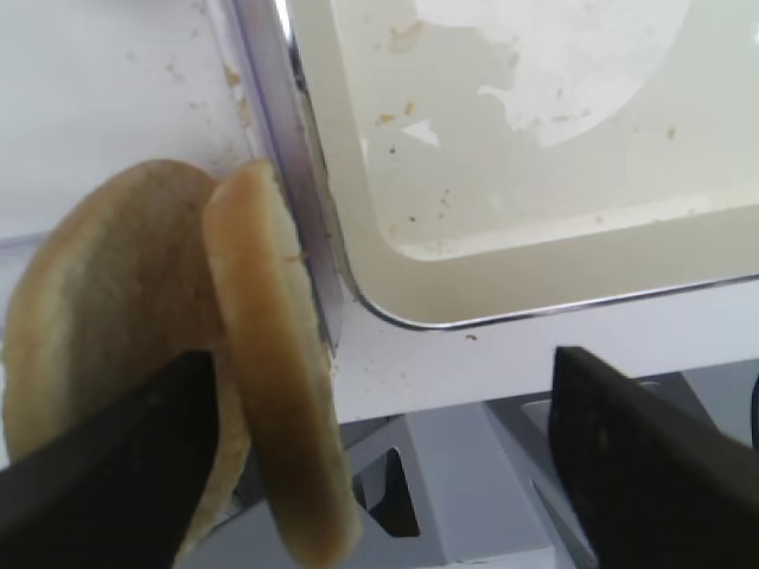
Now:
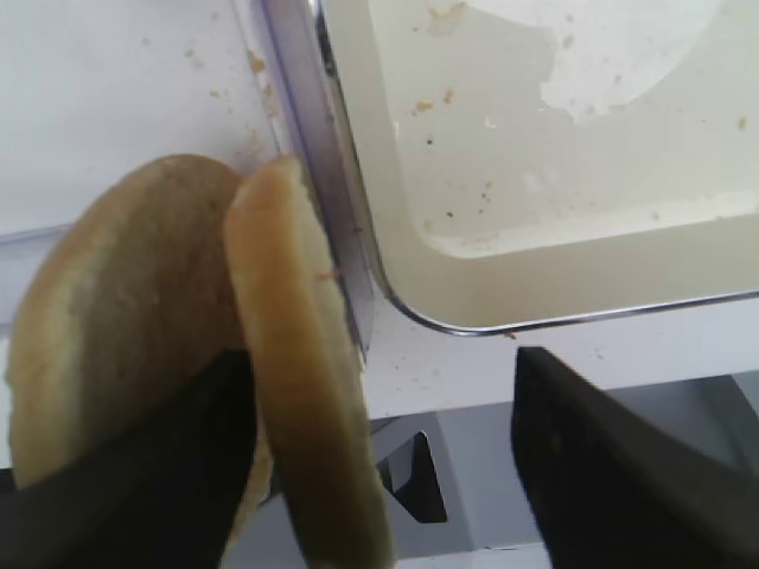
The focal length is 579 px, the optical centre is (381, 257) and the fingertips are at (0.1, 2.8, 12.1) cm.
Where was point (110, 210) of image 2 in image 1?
[99, 205]
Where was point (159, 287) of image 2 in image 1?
[141, 278]
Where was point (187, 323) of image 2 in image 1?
[167, 313]
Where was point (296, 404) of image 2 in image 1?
[267, 369]
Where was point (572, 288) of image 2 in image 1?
[526, 285]
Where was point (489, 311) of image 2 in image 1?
[450, 308]
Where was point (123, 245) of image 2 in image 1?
[110, 238]
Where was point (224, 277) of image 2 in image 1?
[202, 269]
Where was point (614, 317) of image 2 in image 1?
[569, 310]
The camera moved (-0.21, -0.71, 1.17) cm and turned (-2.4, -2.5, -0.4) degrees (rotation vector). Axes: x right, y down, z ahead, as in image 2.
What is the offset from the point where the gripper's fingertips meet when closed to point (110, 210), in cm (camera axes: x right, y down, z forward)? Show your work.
Same point in image 1: (99, 205)
Lens distortion: small
Without the rotation = (99, 205) rotated by (2.4, 2.5, 0.4) degrees = (129, 180)
Disparity in y = 180 - 210 = -30 px
Pixels from centre = 180 - 257 = -77 px
Depth = (focal length * move down - pixels from centre * move ahead) / disparity = (579 * (-0.71) - (-77) * 1.17) / (-30) = (-411.09 - (-90.09)) / (-30) = -321 / (-30) = 10.7 cm
Right of the camera = (x - centre x) * depth / focal length = (110 - 381) * 10.7 / 579 = -5.0 cm
Down from the camera = (y - centre y) * depth / focal length = (210 - 257) * 10.7 / 579 = -0.9 cm
From the fingertips = (right, down, depth) - fingertips = (-5.0, -0.9, 10.7) - (0.1, 2.8, 12.1) = (-5.1, -3.7, -1.4) cm
Between the fingers? no
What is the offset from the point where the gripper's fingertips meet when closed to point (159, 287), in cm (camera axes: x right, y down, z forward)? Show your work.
Same point in image 1: (141, 278)
Lens distortion: small
Without the rotation = (141, 278) rotated by (2.4, 2.5, 0.4) degrees = (170, 252)
Disparity in y = 252 - 287 = -35 px
Pixels from centre = 252 - 257 = -5 px
Depth = (focal length * move down - pixels from centre * move ahead) / disparity = (579 * (-0.71) - (-5) * 1.17) / (-35) = (-411.09 - (-5.85)) / (-35) = -405.24 / (-35) = 11.6 cm
Right of the camera = (x - centre x) * depth / focal length = (159 - 381) * 11.6 / 579 = -4.4 cm
Down from the camera = (y - centre y) * depth / focal length = (287 - 257) * 11.6 / 579 = 0.6 cm
From the fingertips = (right, down, depth) - fingertips = (-4.4, 0.6, 11.6) - (0.1, 2.8, 12.1) = (-4.5, -2.2, -0.5) cm
Between the fingers? no
